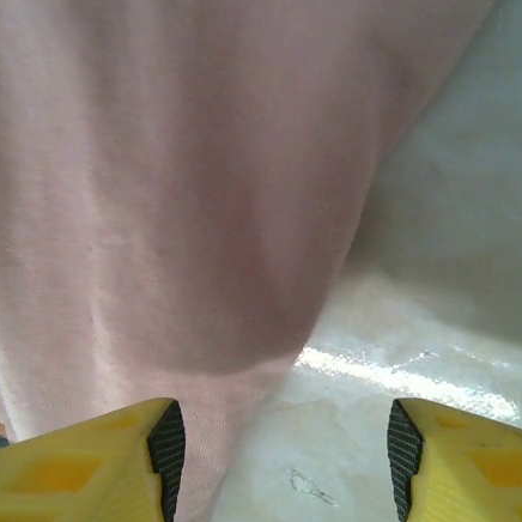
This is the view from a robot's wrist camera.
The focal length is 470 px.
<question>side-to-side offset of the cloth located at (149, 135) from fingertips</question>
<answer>Roughly 3.5 cm left for the cloth.</answer>
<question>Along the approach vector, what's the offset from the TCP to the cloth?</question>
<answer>About 5.4 cm along the axis.</answer>
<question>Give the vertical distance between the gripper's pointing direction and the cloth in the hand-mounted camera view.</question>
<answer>Looks like 4.4 cm up.</answer>
